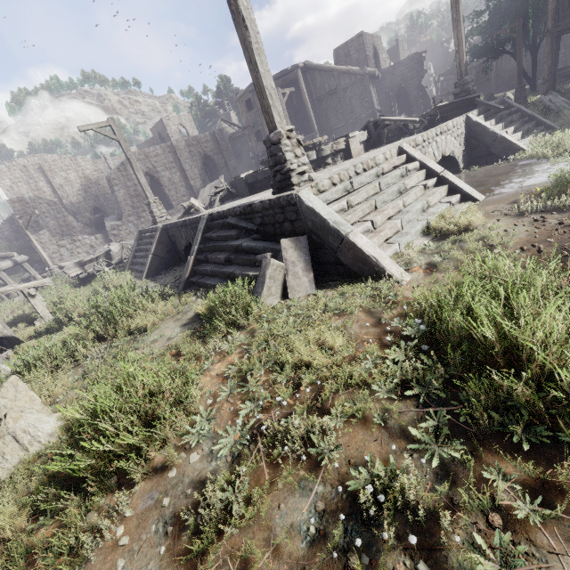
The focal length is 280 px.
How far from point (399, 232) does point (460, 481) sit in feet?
14.6

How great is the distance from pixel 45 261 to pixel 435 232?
2346cm

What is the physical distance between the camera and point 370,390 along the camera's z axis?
269cm

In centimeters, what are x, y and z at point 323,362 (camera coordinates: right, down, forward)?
(42, 85, 310)

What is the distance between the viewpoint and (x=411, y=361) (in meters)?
2.76

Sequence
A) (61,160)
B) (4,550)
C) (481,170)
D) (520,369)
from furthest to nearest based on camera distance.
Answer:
(61,160) > (481,170) > (4,550) > (520,369)

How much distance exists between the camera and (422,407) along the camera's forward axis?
2.37 meters

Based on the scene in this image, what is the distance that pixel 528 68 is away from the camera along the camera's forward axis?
38094 mm

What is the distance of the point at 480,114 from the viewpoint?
9961 mm

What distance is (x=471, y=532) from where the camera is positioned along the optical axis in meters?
1.59

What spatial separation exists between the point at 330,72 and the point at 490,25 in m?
14.0

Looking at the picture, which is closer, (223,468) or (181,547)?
(181,547)

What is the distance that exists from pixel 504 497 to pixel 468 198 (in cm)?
642

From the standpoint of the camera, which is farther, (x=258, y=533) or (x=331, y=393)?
(x=331, y=393)

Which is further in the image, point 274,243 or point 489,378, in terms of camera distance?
point 274,243

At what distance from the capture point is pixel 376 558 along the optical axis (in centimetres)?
162

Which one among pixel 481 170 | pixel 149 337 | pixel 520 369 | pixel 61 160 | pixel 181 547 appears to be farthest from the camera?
pixel 61 160

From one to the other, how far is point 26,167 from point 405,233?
161ft

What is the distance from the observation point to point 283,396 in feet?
9.47

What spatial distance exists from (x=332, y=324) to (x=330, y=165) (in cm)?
812

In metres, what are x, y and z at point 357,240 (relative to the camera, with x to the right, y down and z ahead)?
(1.20, -0.74, 4.71)

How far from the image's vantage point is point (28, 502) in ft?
9.16

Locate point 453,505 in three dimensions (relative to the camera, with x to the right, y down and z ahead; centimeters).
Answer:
(102, 133, 172)
